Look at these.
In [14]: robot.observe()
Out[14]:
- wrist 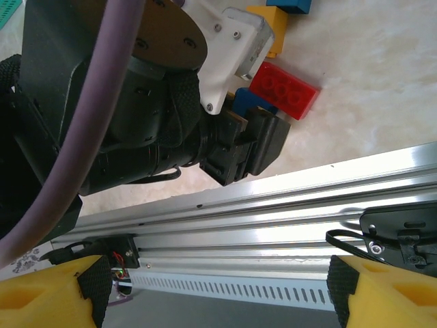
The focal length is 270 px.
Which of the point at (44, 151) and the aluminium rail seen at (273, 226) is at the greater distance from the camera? The aluminium rail seen at (273, 226).
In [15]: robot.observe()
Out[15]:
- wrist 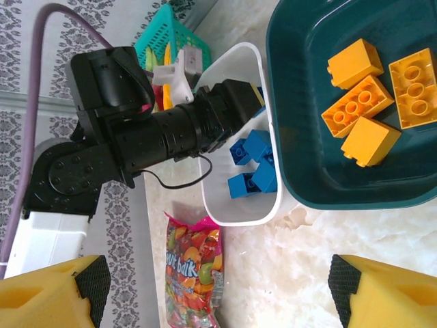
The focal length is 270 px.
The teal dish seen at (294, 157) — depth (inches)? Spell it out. Thirteen inches.
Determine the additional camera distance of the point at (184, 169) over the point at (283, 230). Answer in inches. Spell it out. Nine inches.
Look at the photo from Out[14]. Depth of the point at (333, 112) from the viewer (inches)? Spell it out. Ten inches.
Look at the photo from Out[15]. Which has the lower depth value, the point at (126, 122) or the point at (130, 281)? The point at (126, 122).
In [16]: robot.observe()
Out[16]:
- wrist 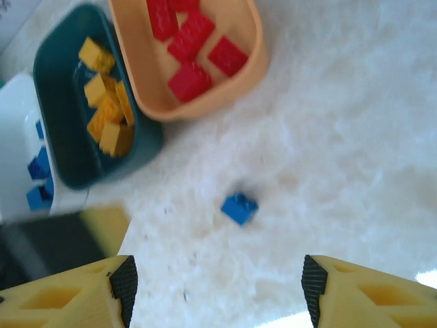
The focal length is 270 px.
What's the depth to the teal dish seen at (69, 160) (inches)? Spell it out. Sixteen inches.
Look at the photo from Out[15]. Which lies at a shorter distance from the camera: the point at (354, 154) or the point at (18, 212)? The point at (18, 212).
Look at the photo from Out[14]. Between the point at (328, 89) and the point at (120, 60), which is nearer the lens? The point at (120, 60).
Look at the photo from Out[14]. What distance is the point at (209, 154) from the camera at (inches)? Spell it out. Nine inches.
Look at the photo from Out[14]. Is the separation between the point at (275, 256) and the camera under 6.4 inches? No.
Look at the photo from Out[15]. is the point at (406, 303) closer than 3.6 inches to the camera Yes.
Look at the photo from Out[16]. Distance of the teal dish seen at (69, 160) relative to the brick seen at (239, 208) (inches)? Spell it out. Eleven inches.
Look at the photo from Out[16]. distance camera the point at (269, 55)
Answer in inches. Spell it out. Twelve inches.
